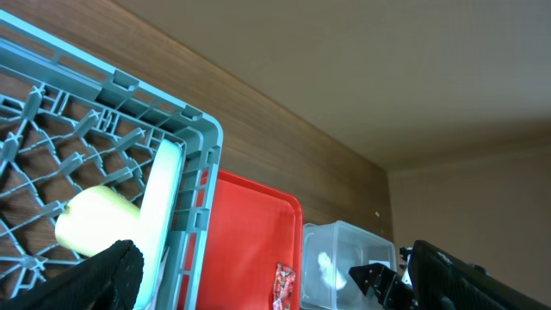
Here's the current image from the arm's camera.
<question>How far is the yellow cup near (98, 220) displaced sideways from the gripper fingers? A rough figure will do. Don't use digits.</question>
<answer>nineteen centimetres left</answer>
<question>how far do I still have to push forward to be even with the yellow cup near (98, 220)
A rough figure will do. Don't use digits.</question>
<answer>sixteen centimetres</answer>
